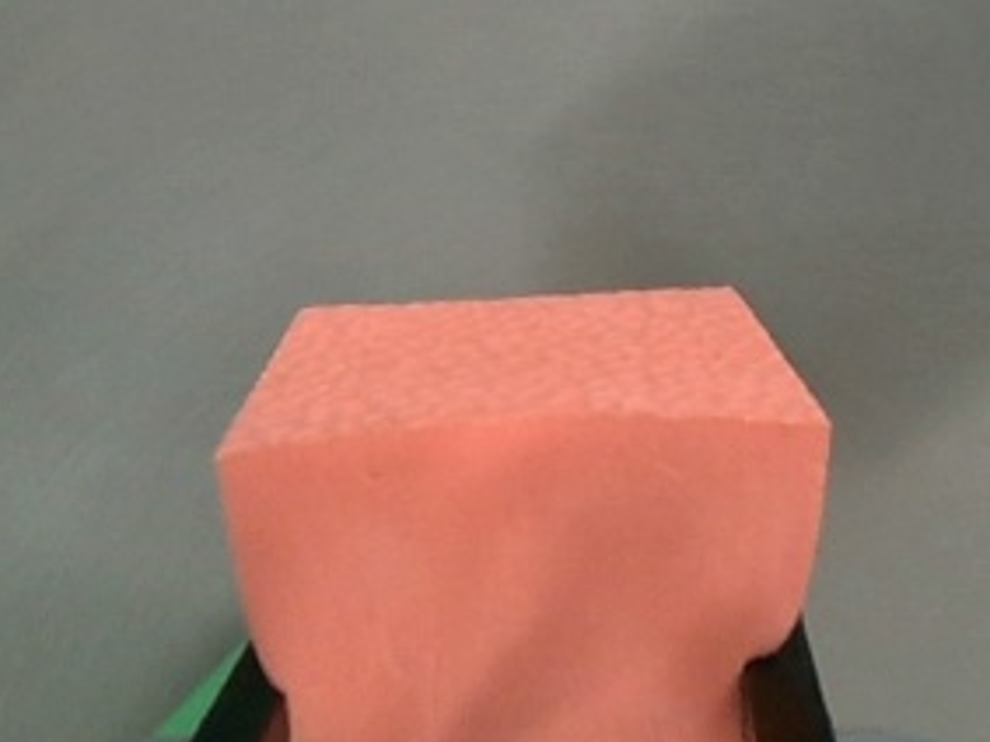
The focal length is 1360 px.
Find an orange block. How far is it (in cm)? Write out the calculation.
Location: (522, 516)
Edges: (263, 663), (780, 637)
Size in pixels = √((780 - 263)² + (663 - 637)²) = 518 px
Physical size ≈ 5.3 cm
Depth = focal length × physical size / size in pixels = 1360 × 5.3 / 518 = 13.9 cm
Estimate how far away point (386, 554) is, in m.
0.132
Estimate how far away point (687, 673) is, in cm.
13.6
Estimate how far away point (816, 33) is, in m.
0.238
